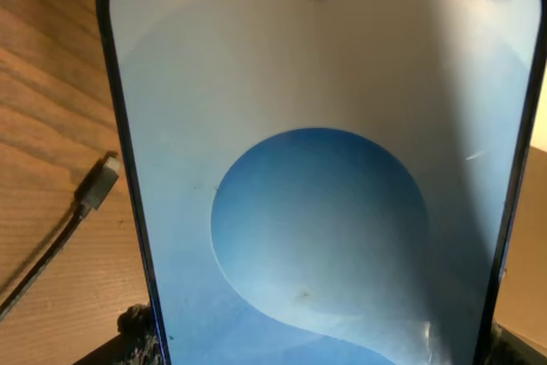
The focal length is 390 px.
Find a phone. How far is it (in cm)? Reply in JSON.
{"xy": [325, 111], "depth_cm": 6.4}
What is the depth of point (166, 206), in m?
0.07
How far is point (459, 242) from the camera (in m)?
0.07
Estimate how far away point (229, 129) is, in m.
0.07
